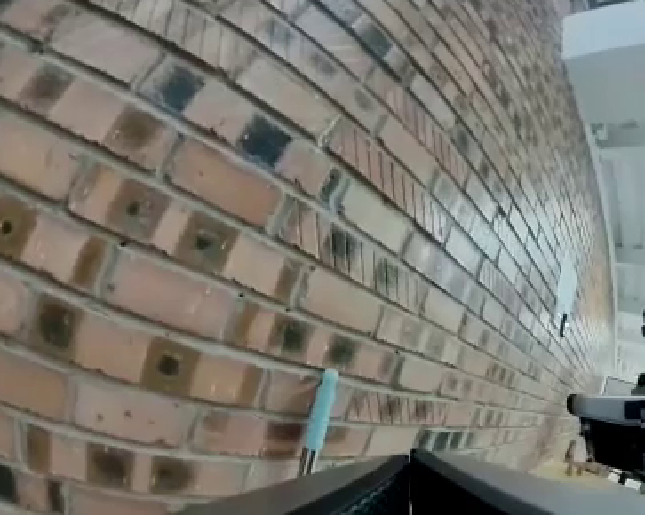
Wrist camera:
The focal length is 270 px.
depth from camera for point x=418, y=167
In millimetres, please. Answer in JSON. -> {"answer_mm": 394}
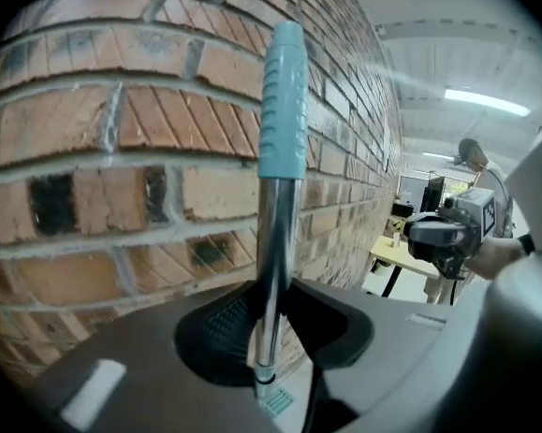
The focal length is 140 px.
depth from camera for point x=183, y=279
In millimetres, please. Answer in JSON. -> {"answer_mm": 119}
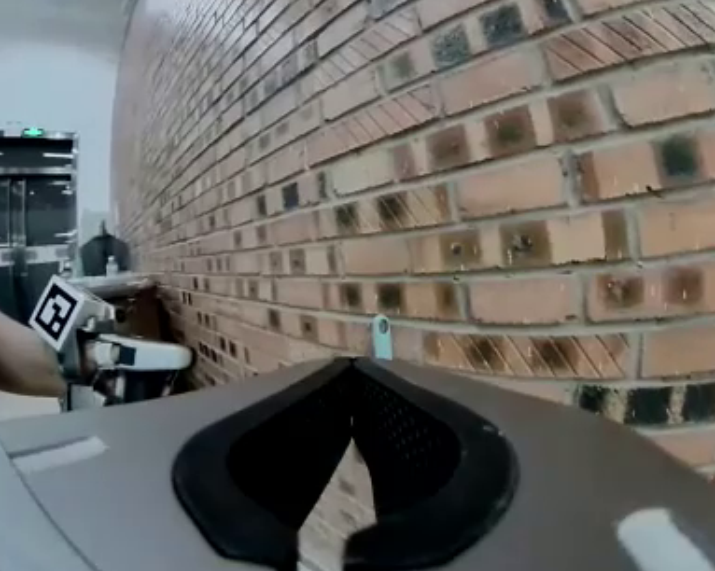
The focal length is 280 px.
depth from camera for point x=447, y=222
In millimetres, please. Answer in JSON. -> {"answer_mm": 312}
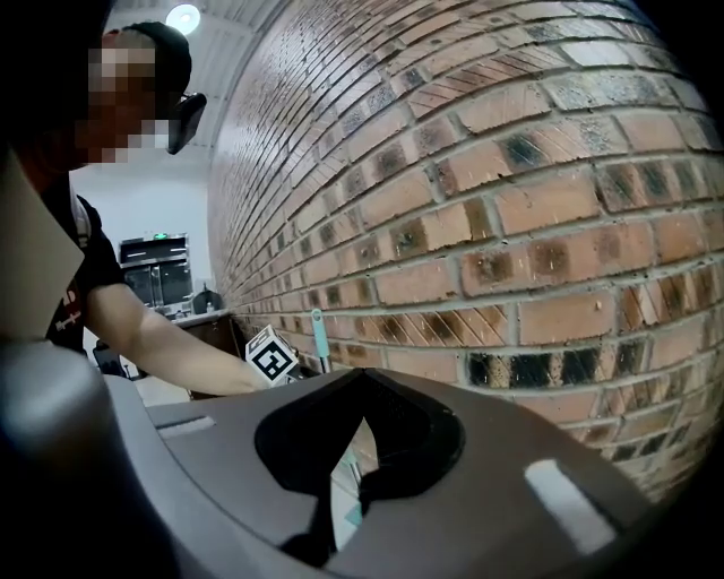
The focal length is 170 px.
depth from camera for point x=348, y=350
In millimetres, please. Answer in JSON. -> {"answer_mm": 331}
